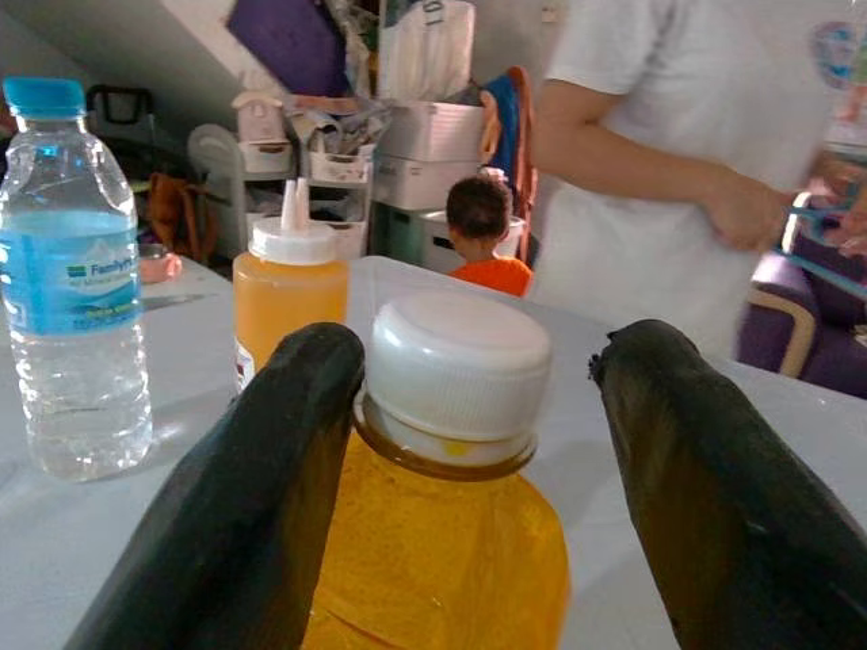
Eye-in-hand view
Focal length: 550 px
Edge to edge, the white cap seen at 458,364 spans 2.8 centimetres.
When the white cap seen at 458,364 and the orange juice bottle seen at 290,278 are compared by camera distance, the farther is the orange juice bottle.
